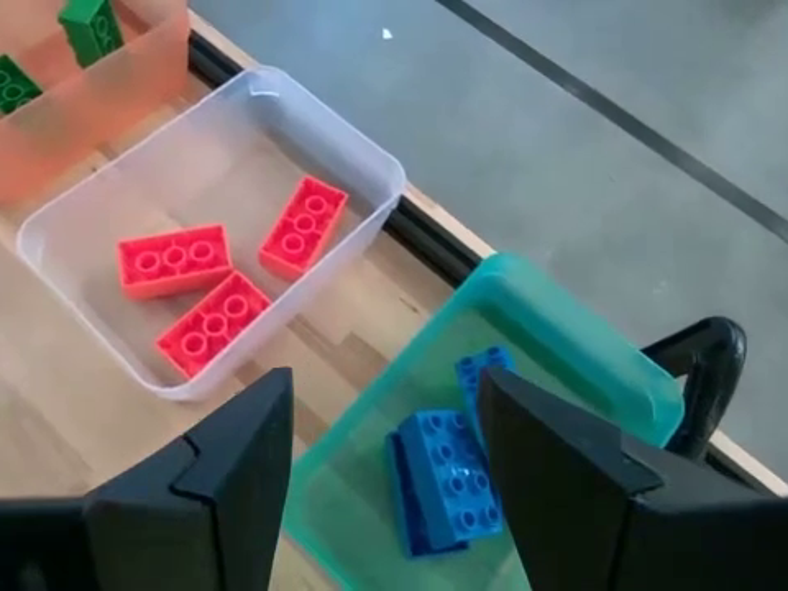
Turned a quarter turn counterclockwise, would the red-orange block at x=230, y=306 sit above the blue block at x=460, y=509 in the picture?
Answer: no
Sweeping your eyes across this photo in one direction, from which side, left or right, should you start so that the blue block at x=460, y=509 is seen before the red-orange block at x=230, y=306?
Answer: right
